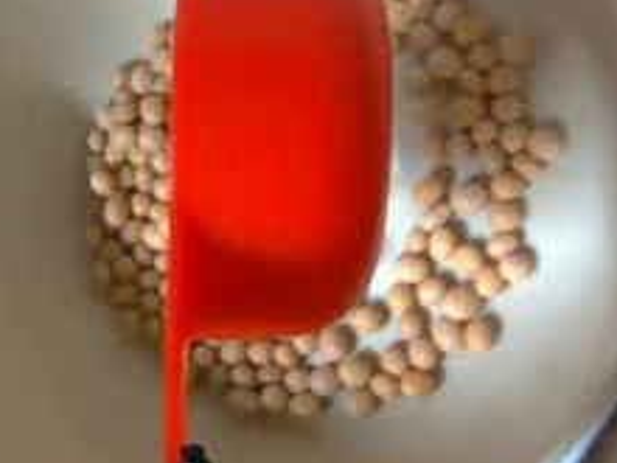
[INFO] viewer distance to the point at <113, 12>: 228 millimeters.
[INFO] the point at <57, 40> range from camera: 224 millimeters.
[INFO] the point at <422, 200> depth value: 209 millimeters.
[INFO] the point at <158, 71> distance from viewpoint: 234 millimeters.
